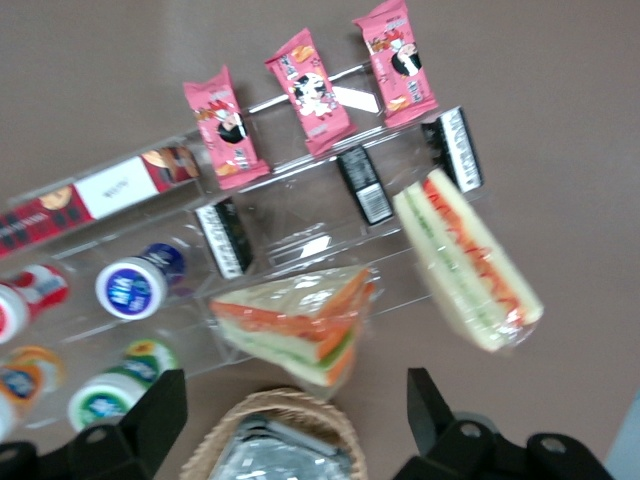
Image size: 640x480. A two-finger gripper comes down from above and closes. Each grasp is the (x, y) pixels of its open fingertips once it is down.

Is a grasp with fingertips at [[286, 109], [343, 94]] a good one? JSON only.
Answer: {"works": true}

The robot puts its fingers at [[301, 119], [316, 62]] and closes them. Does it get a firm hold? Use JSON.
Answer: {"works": false, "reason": "too_narrow"}

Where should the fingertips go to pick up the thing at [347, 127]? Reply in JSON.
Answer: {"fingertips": [[285, 111], [338, 81]]}

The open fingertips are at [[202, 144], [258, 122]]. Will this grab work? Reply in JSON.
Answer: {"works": true}

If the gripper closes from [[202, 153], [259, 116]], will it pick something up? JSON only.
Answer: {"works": true}

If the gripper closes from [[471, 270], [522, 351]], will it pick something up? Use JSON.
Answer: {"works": false, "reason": "slips"}

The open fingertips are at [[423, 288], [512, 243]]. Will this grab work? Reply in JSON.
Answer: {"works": true}

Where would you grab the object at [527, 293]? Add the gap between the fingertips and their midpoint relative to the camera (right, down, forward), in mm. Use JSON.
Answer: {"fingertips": [[415, 280], [504, 230]], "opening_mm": 81, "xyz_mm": [108, 12, 308]}

